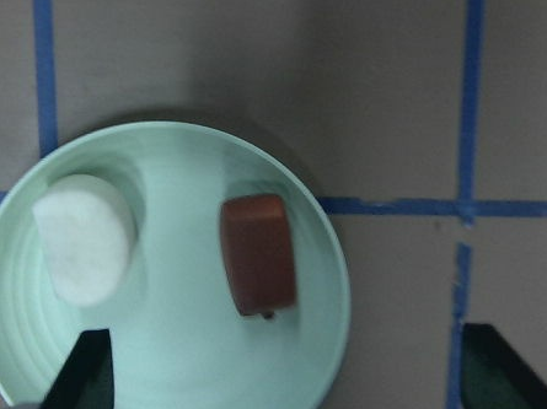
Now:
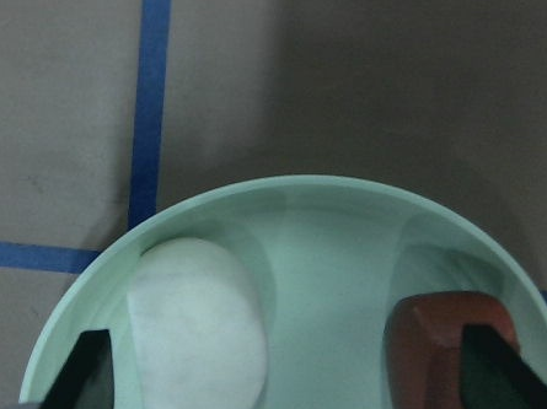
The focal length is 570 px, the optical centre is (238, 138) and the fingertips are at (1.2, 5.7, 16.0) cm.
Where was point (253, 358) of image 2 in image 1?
[118, 241]
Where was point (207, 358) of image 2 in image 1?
[87, 243]
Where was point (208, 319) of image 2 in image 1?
[85, 218]
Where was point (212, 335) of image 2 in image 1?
[89, 228]
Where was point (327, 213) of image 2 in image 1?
[172, 154]
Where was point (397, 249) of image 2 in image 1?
[223, 177]
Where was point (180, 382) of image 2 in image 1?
[71, 261]
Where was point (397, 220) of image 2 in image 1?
[217, 155]
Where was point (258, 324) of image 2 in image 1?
[119, 219]
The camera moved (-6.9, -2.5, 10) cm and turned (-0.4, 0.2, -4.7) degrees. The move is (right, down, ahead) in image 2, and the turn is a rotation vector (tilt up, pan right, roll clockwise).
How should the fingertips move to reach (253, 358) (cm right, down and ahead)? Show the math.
Match in image 1: (118, 241)
Lens distortion: small
Corrected for the turn = (118, 241) rotated by (0.4, -0.2, 4.7) degrees = (108, 227)
Shift in x = 108 − 253 = -145 px
Pixels from centre = 108 − 238 = -130 px
Depth = (focal length × move right − pixels from centre × move ahead) ÷ shift = (570 × (-6.9) − (-130) × 10) ÷ (-145) = (-3933 − (-1300)) ÷ (-145) = -2633 ÷ (-145) = 18.2 cm
Right of the camera = (x − centre x) × depth ÷ focal length = (253 − 238) × 18.2 ÷ 570 = 0.5 cm
Down from the camera = (y − centre y) × depth ÷ focal length = (358 − 138) × 18.2 ÷ 570 = 7.0 cm
Offset = (right, down, depth) − fingertips = (0.5, 7.0, 18.2) − (1.2, 5.7, 16.0) = (-0.7, 1.3, 2.2) cm
Would the fingertips close on that exact spot? no
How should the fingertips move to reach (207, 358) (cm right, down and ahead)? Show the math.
Match in image 1: (87, 243)
Lens distortion: small
Corrected for the turn = (87, 243) rotated by (0.4, -0.2, 4.7) degrees = (77, 226)
Shift in y = 226 − 358 = -132 px
Pixels from centre = 226 − 138 = 88 px
Depth = (focal length × move down − pixels from centre × move ahead) ÷ shift = (570 × (-2.5) − 88 × 10) ÷ (-132) = (-1425 − 880) ÷ (-132) = -2305 ÷ (-132) = 17.5 cm
Right of the camera = (x − centre x) × depth ÷ focal length = (207 − 238) × 17.5 ÷ 570 = -1.0 cm
Down from the camera = (y − centre y) × depth ÷ focal length = (358 − 138) × 17.5 ÷ 570 = 6.8 cm
Offset = (right, down, depth) − fingertips = (-1.0, 6.8, 17.5) − (1.2, 5.7, 16.0) = (-2.2, 1.1, 1.5) cm
Would the fingertips close on that exact spot? maybe
